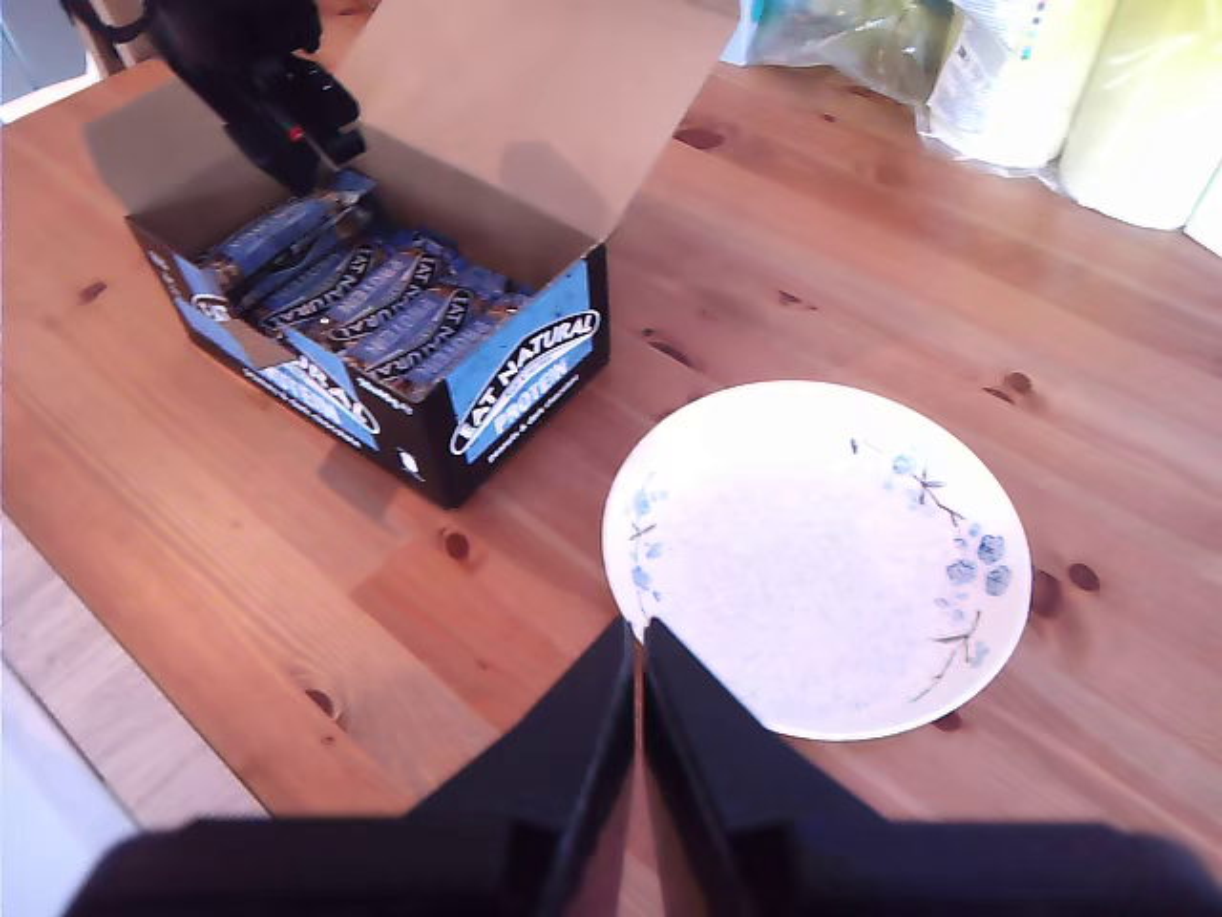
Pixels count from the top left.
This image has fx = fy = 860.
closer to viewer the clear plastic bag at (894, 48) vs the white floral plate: the white floral plate
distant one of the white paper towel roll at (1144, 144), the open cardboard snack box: the white paper towel roll
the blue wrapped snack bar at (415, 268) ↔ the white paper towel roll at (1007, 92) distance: 0.41 meters
